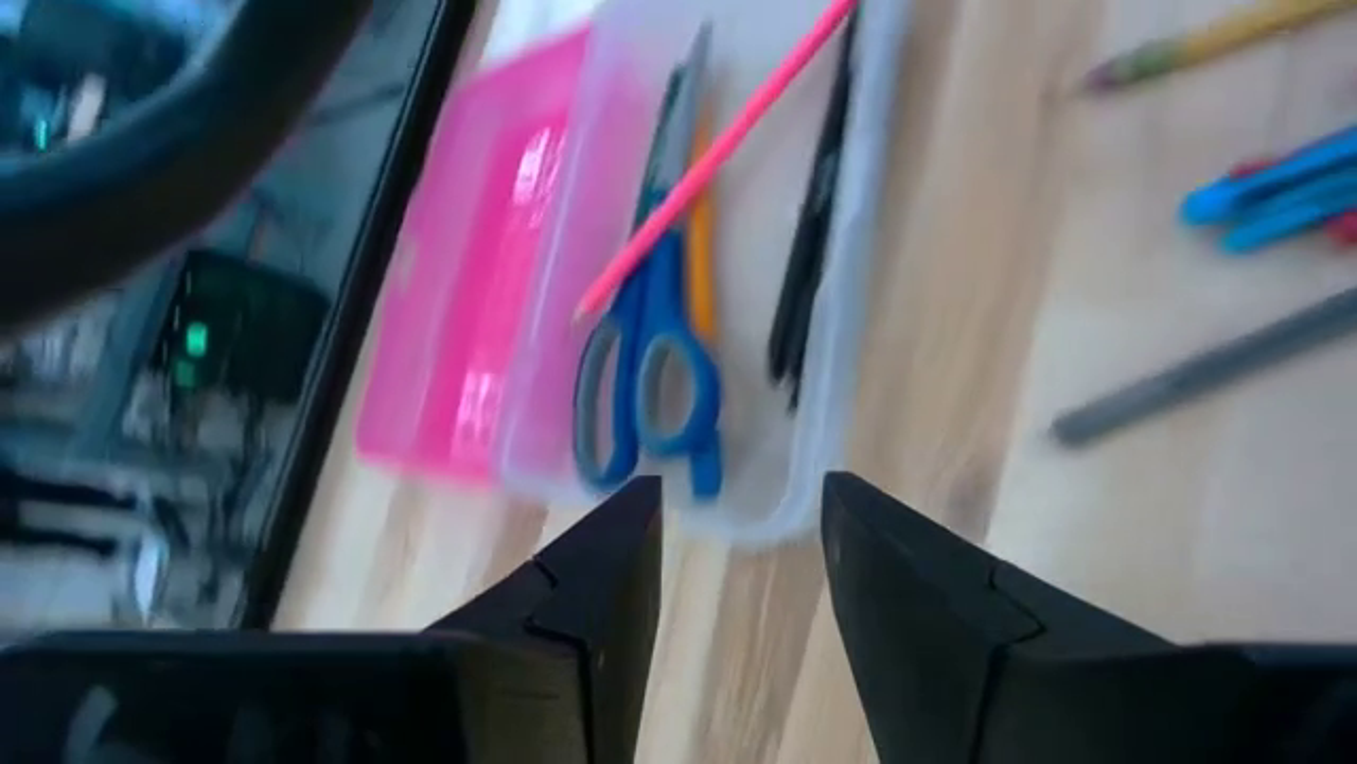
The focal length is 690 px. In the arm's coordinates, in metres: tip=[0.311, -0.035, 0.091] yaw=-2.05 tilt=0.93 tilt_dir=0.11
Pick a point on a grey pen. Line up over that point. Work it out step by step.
Grey pen: at (1317, 325)
Going straight down, the gripper lands at: (948, 571)
Gap right in the image ≈ 0.089 m
Gap up in the image ≈ 0.045 m
Image right, in the arm's axes = (cos(yaw), sin(yaw)) = (cos(-2.05), sin(-2.05)) = (-0.461, -0.887)
Image up, in the arm's axes = (-sin(yaw), cos(yaw)) = (0.887, -0.461)
Move = gap right × image right + gap up × image up = 0.089 × (-0.461, -0.887) + 0.045 × (0.887, -0.461) = (-0.001, -0.100) m
New position = tip + move = (0.311, -0.035) + (-0.001, -0.100) = (0.310, -0.135) m
Distance to move = √((-0.001)² + (-0.100)²) = 0.100 m
Lined up to begin with (within 0.02 m)? 0.100 ≥ 0.02, so no
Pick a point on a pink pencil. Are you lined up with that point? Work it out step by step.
Pink pencil: at (770, 92)
Going straight down, the gripper lands at: (948, 571)
Gap right in the image ≈ -0.034 m
Gap up in the image ≈ 0.173 m
Image right, in the arm's axes = (cos(yaw), sin(yaw)) = (cos(-2.05), sin(-2.05)) = (-0.461, -0.887)
Image up, in the arm's axes = (-sin(yaw), cos(yaw)) = (0.887, -0.461)
Move = gap right × image right + gap up × image up = -0.034 × (-0.461, -0.887) + 0.173 × (0.887, -0.461) = (0.169, -0.050) m
New position = tip + move = (0.311, -0.035) + (0.169, -0.050) = (0.480, -0.085) m
Distance to move = √(0.169² + (-0.050)²) = 0.176 m
Lined up (within 0.02 m)? 0.176 ≥ 0.02, so no
